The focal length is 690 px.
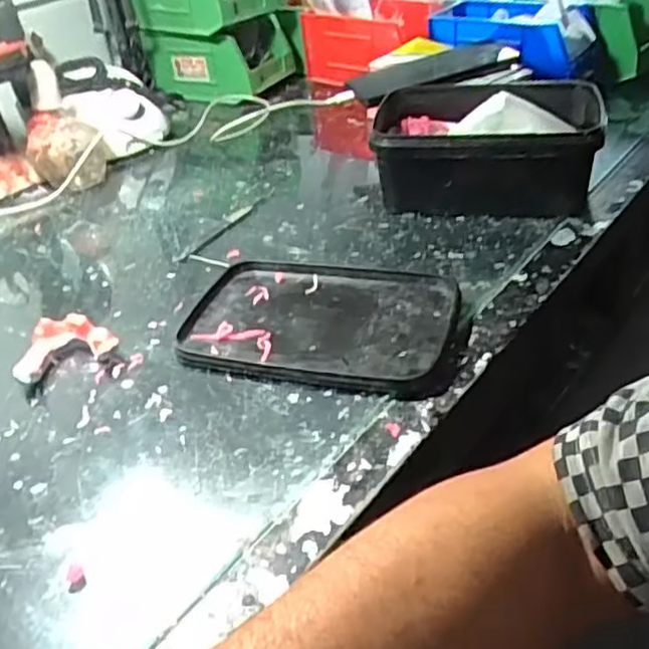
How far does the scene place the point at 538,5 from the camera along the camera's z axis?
0.708 meters

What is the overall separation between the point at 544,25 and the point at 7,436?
0.605 m

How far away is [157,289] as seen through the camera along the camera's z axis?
541 mm

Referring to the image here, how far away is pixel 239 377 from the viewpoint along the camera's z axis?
1.444ft

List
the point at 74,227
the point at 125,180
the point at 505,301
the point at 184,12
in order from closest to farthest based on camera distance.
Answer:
the point at 505,301 → the point at 74,227 → the point at 125,180 → the point at 184,12

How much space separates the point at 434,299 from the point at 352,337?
65 mm

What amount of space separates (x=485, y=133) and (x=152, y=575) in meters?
0.382

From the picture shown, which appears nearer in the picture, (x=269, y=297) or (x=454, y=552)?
(x=454, y=552)

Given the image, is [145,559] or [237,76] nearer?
[145,559]

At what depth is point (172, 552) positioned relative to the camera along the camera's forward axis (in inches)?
13.51

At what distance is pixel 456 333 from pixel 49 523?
0.864ft

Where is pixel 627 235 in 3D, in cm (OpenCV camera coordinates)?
(25.1, -7.4, 57.5)

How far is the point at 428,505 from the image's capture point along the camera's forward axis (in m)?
0.299

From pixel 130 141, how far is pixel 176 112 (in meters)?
0.113

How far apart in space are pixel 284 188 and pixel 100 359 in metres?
0.272

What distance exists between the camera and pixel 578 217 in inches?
21.35

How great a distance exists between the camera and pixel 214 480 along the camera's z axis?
1.239ft

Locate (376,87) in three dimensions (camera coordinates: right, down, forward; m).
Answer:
(0.052, -0.236, 0.691)

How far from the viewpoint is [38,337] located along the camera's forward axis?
48.1cm

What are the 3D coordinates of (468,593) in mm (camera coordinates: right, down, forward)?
(56, 105, 271)

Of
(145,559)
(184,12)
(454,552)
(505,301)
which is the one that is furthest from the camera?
(184,12)

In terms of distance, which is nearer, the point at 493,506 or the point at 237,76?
the point at 493,506

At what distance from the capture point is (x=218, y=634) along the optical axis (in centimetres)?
30.7
